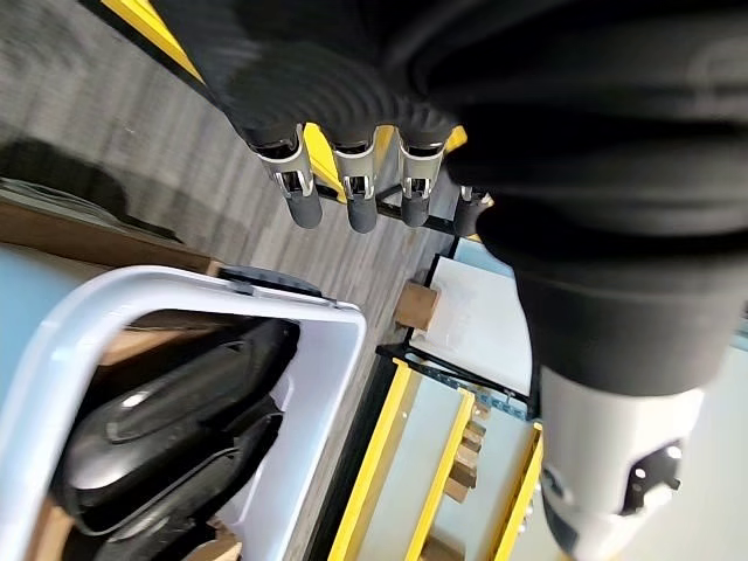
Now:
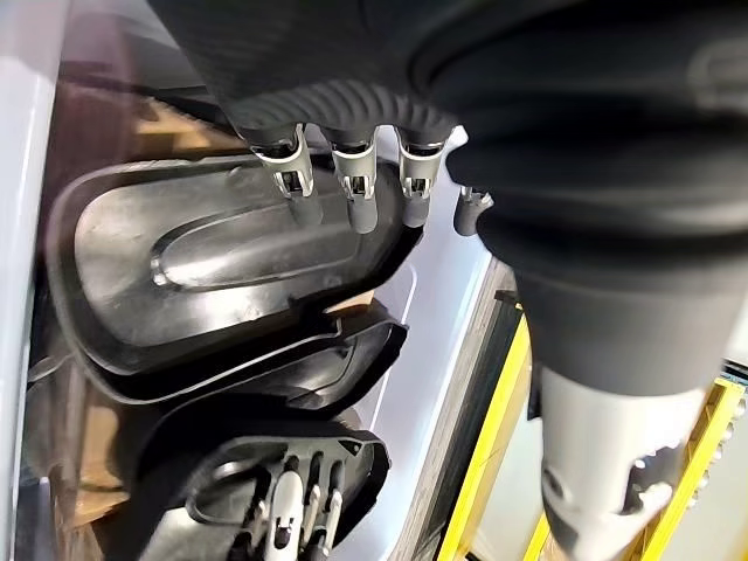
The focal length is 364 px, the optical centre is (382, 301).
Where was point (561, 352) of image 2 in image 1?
on the gripper
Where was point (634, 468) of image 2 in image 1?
on the gripper
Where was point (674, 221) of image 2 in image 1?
on the gripper
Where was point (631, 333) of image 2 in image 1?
on the gripper
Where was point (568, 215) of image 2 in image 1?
on the gripper
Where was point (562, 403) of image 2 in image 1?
on the gripper
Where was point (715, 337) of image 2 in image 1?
on the gripper
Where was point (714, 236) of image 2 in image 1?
on the gripper
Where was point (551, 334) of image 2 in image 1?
on the gripper
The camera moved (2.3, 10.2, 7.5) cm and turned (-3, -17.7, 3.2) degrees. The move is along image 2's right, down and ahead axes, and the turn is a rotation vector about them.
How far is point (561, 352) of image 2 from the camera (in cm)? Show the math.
Match in image 1: it moves with the camera, so can't triangulate
Depth by eye ≈ 6.2 cm
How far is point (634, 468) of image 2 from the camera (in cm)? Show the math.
Match in image 1: it moves with the camera, so can't triangulate
Depth by eye ≈ 6.3 cm
